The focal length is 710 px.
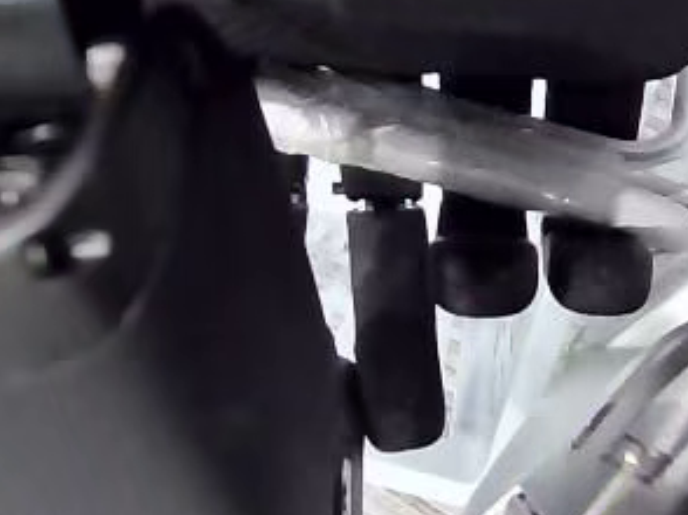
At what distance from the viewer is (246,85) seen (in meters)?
0.063

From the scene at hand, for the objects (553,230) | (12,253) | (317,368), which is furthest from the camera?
(553,230)

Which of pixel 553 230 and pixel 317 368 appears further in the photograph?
pixel 553 230

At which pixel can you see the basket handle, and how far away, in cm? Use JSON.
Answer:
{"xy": [518, 155], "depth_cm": 9.6}

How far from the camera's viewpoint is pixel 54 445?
6.0cm

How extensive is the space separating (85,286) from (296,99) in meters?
0.051

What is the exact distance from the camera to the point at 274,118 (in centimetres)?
9.7

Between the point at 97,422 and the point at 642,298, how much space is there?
73mm

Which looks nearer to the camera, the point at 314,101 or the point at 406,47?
the point at 406,47

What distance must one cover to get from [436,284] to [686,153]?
0.047m

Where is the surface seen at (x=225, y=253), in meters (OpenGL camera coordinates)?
(-0.009, 0.000, -0.061)

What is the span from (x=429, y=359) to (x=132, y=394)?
71 mm

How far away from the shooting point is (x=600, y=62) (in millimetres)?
69

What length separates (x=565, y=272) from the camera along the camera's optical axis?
0.107 metres

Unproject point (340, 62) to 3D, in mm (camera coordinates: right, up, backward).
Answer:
(0, 20, -73)

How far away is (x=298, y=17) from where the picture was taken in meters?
0.062

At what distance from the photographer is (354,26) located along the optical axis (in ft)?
0.207

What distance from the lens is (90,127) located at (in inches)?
1.97
